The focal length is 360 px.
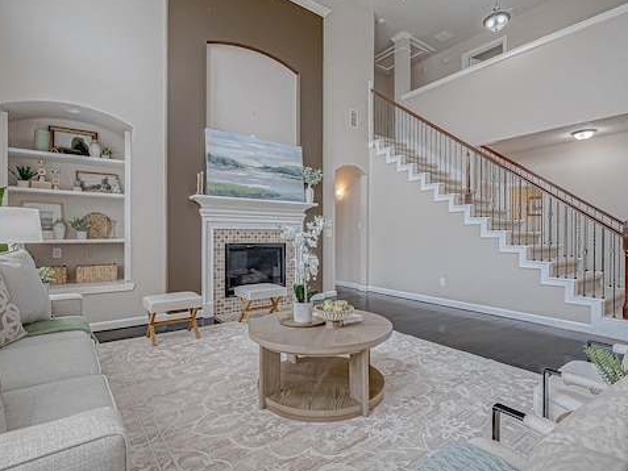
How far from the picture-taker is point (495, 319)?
187 inches

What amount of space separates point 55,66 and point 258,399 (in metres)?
4.19

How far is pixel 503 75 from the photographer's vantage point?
5.97 m

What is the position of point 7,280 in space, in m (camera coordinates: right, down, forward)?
(-2.04, 0.30, 2.42)

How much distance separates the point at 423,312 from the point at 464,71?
4.61 m

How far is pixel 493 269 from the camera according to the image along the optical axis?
505 cm

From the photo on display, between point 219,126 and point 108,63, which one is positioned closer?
point 108,63

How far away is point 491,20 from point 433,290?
4.24 m

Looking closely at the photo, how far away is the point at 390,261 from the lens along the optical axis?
658 centimetres

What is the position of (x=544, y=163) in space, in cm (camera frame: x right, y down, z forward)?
(436, -136, 660)

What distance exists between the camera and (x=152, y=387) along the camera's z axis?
8.94ft

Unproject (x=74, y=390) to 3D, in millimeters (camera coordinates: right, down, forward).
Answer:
(-1049, 678, 1594)

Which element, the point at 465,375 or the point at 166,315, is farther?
the point at 166,315

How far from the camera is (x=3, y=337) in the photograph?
214 cm

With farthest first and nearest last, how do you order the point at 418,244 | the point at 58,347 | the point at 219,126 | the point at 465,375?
the point at 418,244, the point at 219,126, the point at 465,375, the point at 58,347

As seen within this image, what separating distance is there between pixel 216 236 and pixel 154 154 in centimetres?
131

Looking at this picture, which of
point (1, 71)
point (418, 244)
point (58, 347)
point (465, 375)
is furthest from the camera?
point (418, 244)

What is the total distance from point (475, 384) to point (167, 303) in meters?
3.01

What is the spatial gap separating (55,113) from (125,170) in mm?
964

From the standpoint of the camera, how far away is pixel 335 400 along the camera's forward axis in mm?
2330

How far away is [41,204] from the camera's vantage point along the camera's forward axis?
4.34 meters

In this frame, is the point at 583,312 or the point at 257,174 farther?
the point at 257,174

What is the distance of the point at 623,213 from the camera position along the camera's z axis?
5.73 m
